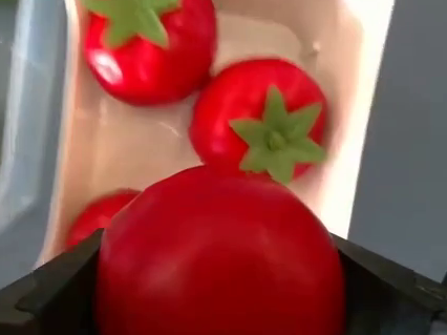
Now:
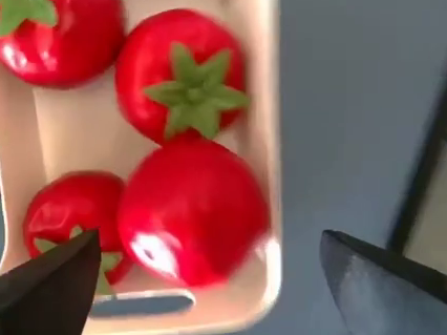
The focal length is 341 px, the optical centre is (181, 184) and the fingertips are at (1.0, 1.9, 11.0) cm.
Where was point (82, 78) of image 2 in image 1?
[165, 100]
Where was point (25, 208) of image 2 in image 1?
[77, 215]
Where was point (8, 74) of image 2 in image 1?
[90, 80]
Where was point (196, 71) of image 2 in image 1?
[285, 118]
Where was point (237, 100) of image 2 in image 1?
[316, 155]
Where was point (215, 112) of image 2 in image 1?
[292, 162]
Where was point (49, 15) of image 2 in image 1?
[160, 36]
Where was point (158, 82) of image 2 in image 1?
[246, 119]
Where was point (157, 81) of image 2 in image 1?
[245, 118]
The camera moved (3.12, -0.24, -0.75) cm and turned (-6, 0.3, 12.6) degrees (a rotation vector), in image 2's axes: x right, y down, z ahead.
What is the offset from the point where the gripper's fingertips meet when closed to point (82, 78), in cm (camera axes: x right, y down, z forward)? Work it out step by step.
Same point in image 1: (165, 100)
Lens distortion: small
With the camera's turn undone = (165, 100) rotated by (6, -0.3, -12.6) degrees = (140, 67)
Parallax in x = 140 − 82 = 58 px
Pixels from centre = 140 − 181 = -41 px
Depth = (focal length × move right − pixels from centre × move ahead) / parallax = (341 × 3.12 − (-41) × (-0.75)) / 58 = (1063.92 − 30.75) / 58 = 1033.17 / 58 = 17.8 cm
Right of the camera = (x − centre x) × depth / focal length = (82 − 181) × 17.8 / 341 = -5.2 cm
Down from the camera = (y − centre y) × depth / focal length = (78 − 184) × 17.8 / 341 = -5.5 cm
From the fingertips = (right, down, depth) − fingertips = (-5.2, -5.5, 17.8) − (1.0, 1.9, 11.0) = (-6.2, -7.4, 6.8) cm
Between the fingers? no
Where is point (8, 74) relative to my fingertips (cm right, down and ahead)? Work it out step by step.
Same point in image 1: (90, 80)
Lens distortion: small
With the camera's turn undone = (90, 80) rotated by (6, -0.3, -12.6) degrees = (60, 63)
Parallax in x = 60 − 8 = 52 px
Pixels from centre = 60 − 181 = -121 px
Depth = (focal length × move right − pixels from centre × move ahead) / parallax = (341 × 3.12 − (-121) × (-0.75)) / 52 = (1063.92 − 90.75) / 52 = 973.17 / 52 = 18.7 cm
Right of the camera = (x − centre x) × depth / focal length = (8 − 181) × 18.7 / 341 = -9.5 cm
Down from the camera = (y − centre y) × depth / focal length = (74 − 184) × 18.7 / 341 = -6.0 cm
From the fingertips = (right, down, depth) − fingertips = (-9.5, -6.0, 18.7) − (1.0, 1.9, 11.0) = (-10.5, -7.9, 7.7) cm
Between the fingers? no
